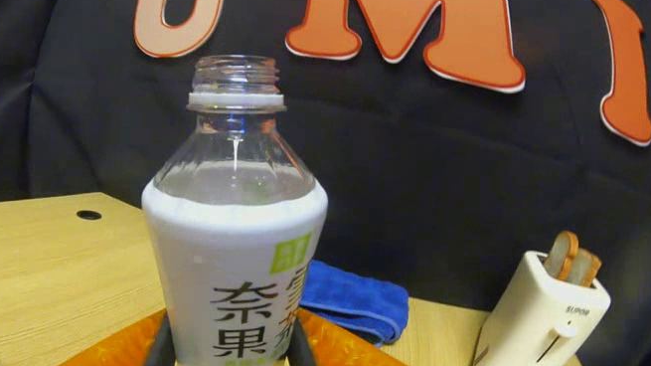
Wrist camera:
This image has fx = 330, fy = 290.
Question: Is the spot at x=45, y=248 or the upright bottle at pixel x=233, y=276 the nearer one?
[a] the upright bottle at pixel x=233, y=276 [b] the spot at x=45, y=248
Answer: [a] the upright bottle at pixel x=233, y=276

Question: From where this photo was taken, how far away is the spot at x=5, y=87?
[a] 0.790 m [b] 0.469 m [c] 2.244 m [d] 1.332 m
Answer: [b] 0.469 m

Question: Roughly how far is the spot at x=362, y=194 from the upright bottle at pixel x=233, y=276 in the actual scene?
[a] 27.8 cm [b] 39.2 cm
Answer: [b] 39.2 cm

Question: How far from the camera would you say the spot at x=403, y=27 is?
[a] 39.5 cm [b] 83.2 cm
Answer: [a] 39.5 cm

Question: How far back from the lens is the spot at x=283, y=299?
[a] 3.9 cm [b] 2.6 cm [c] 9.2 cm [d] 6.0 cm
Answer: [c] 9.2 cm

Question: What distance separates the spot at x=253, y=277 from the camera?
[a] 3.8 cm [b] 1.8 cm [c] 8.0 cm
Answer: [c] 8.0 cm

